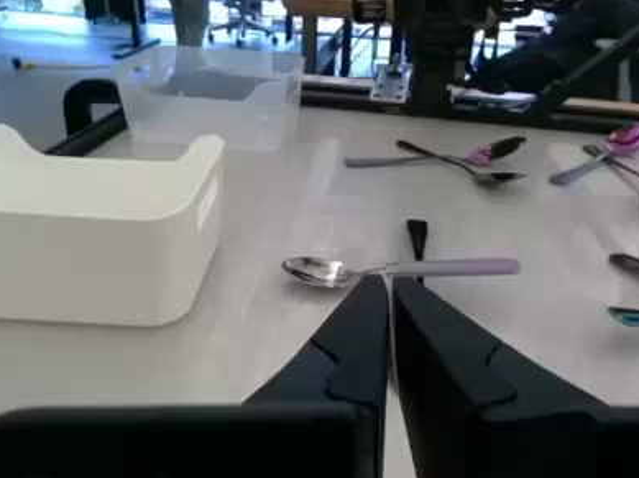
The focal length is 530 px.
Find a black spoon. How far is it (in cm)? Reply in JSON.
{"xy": [491, 179], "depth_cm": 54.2}
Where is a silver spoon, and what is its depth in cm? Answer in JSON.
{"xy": [321, 273], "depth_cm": 38.5}
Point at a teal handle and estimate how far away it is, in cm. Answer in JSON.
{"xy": [634, 317], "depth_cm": 34.5}
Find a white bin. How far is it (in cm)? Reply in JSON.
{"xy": [22, 234], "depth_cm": 29.2}
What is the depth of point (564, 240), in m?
0.46
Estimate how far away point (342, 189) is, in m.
0.53
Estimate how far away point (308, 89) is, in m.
0.78
